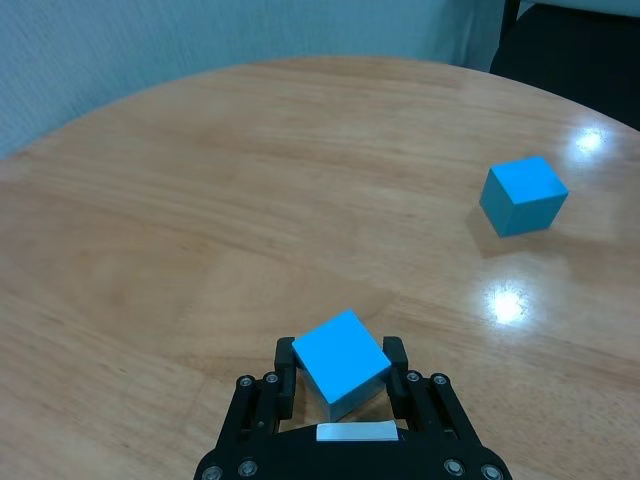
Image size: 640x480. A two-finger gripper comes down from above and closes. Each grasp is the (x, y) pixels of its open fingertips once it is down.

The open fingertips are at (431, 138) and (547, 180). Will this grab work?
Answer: No

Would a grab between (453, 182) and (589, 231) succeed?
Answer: Yes

